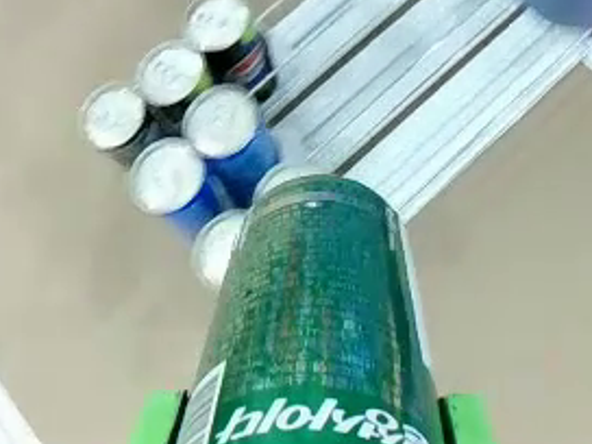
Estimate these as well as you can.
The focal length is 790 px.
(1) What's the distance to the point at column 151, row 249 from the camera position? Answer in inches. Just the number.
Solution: 26.4
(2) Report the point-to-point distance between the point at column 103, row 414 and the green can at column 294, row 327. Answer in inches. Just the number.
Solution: 21.7
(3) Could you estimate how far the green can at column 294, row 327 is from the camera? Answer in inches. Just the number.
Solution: 5.3
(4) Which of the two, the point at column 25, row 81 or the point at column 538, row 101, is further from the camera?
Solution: point at column 25, row 81
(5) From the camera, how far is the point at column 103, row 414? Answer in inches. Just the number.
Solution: 25.3
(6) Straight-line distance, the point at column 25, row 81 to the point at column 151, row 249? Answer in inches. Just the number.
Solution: 9.0
